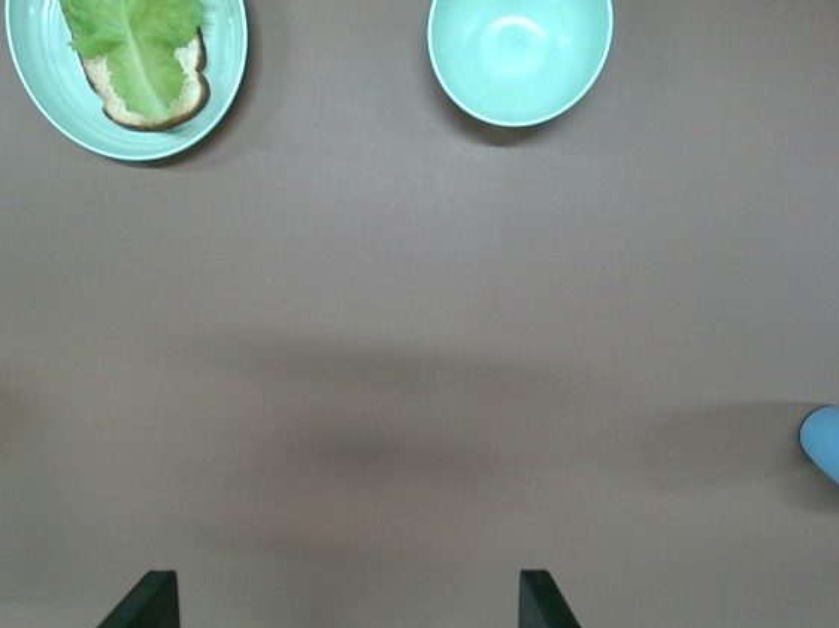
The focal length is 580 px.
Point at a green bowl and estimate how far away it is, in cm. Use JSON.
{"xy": [512, 60], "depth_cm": 46.9}
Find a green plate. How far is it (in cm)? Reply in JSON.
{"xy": [39, 33], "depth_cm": 47.8}
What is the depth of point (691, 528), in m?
0.558
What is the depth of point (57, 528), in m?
0.596
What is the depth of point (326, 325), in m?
0.533
